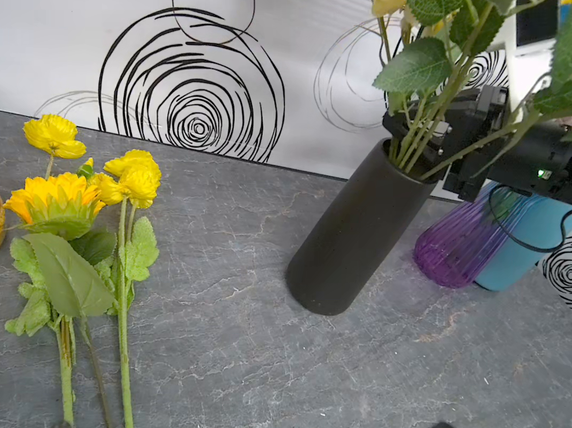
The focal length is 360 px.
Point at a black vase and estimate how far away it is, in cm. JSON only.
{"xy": [364, 221], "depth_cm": 36.8}
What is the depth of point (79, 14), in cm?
49.4
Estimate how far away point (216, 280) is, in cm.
45.5
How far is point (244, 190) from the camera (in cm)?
59.1
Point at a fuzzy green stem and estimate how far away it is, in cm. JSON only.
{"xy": [122, 237], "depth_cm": 40.5}
